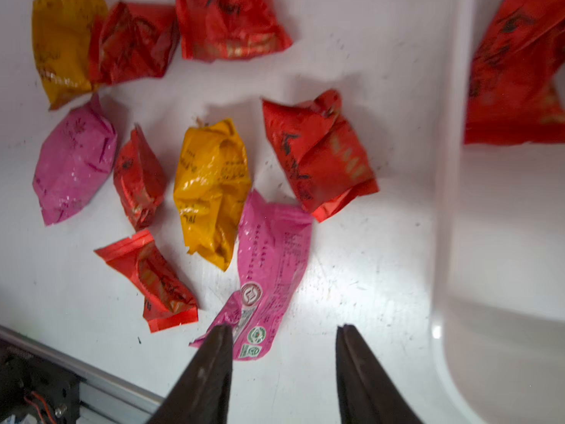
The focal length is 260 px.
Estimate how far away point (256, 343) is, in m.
0.196
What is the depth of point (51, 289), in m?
0.300
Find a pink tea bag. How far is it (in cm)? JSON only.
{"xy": [274, 230], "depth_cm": 18.3}
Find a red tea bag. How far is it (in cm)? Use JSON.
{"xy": [139, 179], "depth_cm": 19.6}
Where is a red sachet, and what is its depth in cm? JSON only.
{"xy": [320, 152], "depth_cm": 16.3}
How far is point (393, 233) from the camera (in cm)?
18.5
